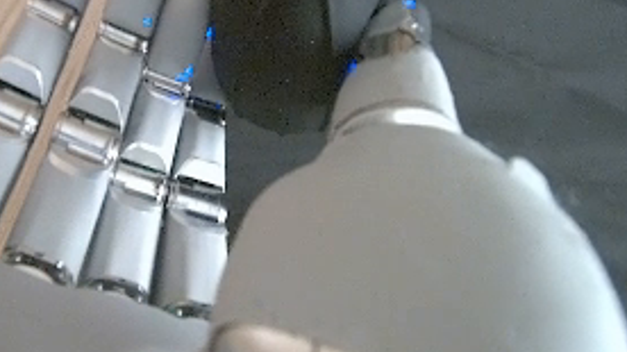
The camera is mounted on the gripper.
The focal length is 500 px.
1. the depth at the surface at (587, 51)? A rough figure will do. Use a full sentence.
From where the picture was taken, the surface at (587, 51) is about 0.57 meters away.
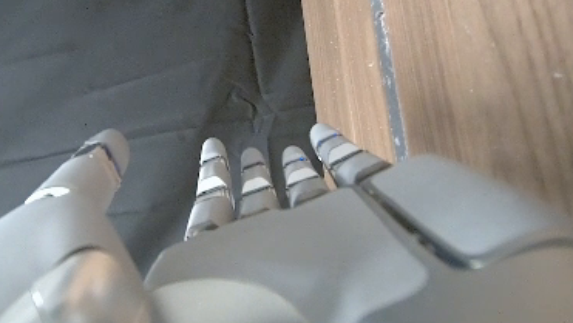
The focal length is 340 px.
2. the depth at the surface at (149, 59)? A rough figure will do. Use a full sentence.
From where the picture was taken, the surface at (149, 59) is about 0.51 meters away.
